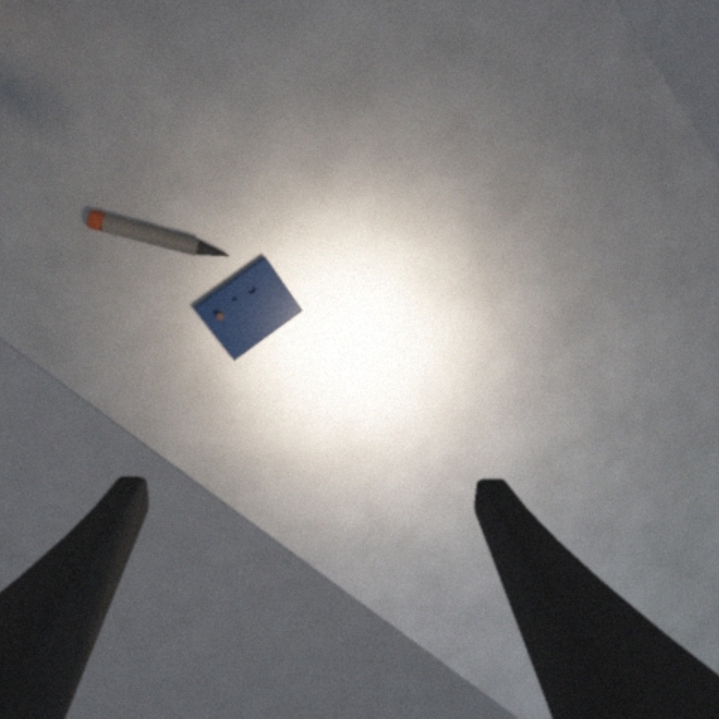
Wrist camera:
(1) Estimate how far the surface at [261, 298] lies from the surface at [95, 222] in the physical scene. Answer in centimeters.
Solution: 13.9
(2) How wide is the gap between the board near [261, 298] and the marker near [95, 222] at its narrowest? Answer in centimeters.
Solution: 1.8
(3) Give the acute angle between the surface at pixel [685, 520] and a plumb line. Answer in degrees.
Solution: 90
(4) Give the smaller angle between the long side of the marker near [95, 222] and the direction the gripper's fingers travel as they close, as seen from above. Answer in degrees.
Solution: 15
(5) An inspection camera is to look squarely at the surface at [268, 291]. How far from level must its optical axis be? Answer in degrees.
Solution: 90
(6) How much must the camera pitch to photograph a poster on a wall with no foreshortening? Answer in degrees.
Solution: 68
